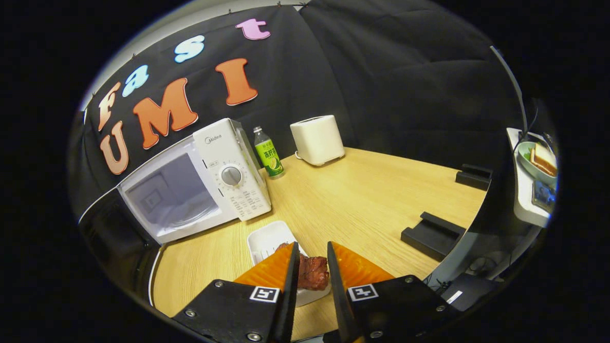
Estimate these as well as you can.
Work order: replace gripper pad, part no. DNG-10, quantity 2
Compared with the point at (414, 269), is the table seen at (370, 198) closer to the camera? True or false?
=> false
depth from camera for the point at (230, 245)
=> 28.2cm
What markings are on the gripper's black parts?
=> They carry black-and-white square tags that look like fiducial markers.
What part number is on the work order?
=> The part number is DNG-10.
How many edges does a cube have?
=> Twelve edges
Can you tell how far the microwave seen at (195, 188) is from the camera?
=> 52.3cm
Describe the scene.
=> A gripper with two orange-backed fingers reaches over a light wooden table, with a reddish-brown item and a white dish near its tips. A white microwave, a green bottle and a white toaster-like appliance stand further back. Behind them, a dark cloth backdrop carries colourful letters reading "Fast UMI".
Kindly provide the distance between the table seen at (370, 198) and the point at (210, 268).
=> 35.4cm
